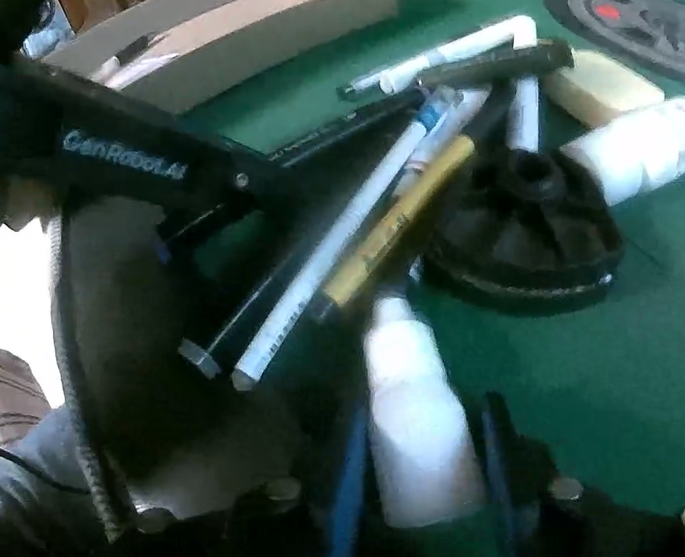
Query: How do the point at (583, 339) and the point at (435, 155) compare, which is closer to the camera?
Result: the point at (583, 339)
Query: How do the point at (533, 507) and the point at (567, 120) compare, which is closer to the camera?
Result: the point at (533, 507)
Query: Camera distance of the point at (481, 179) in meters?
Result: 0.149 m
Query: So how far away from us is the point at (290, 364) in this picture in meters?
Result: 0.143 m
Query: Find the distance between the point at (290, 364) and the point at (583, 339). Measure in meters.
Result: 0.096 m
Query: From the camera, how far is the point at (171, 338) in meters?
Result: 0.156 m
